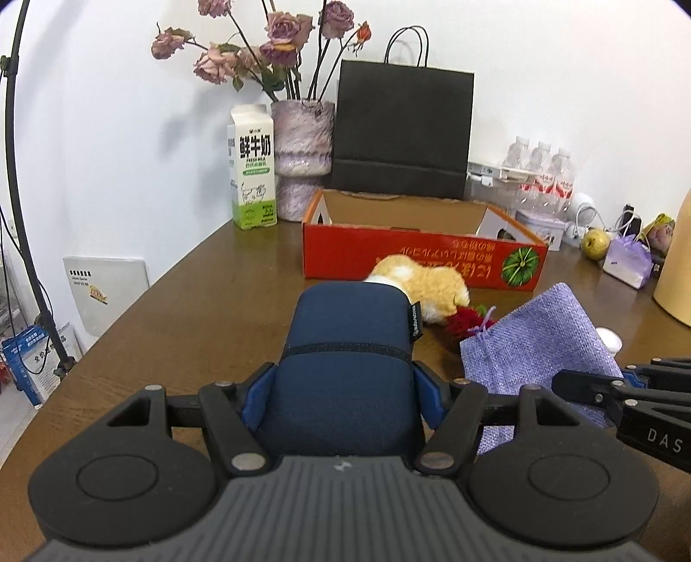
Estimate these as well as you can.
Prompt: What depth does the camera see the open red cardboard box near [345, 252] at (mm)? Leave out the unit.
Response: 383

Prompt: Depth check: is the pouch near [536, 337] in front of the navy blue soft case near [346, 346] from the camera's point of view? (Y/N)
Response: N

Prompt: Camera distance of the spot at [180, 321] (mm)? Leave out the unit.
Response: 307

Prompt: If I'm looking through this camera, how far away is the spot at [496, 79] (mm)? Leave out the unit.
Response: 551

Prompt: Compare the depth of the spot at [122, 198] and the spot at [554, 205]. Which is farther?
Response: spot at [122, 198]

